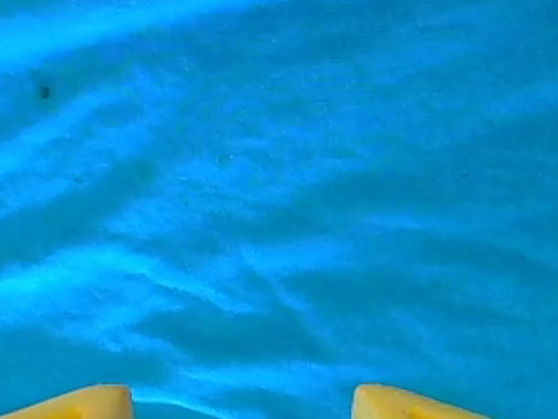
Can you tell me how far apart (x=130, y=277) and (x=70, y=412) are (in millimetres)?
157

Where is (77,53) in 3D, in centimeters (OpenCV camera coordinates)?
(-6.0, -4.6, 20.7)

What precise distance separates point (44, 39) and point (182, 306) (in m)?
0.094

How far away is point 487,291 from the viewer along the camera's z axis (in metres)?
0.182

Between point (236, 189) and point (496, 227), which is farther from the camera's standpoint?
point (236, 189)

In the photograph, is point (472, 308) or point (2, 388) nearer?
point (472, 308)

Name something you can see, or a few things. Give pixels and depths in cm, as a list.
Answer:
- flat teal cloth (289,83): 18.0 cm

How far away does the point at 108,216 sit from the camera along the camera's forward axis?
23.1 centimetres

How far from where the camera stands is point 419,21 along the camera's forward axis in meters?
0.159

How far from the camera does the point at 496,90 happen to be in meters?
0.159

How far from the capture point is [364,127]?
176 mm

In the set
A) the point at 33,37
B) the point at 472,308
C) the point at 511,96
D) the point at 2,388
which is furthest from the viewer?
the point at 2,388

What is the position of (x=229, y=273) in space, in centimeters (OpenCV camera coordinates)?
(-1.5, 1.9, 21.6)

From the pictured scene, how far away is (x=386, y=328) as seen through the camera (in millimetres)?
198

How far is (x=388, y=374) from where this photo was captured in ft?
0.671

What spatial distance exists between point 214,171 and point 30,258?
0.098 metres

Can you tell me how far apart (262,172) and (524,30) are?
0.252 ft

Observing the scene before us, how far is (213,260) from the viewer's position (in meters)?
0.217
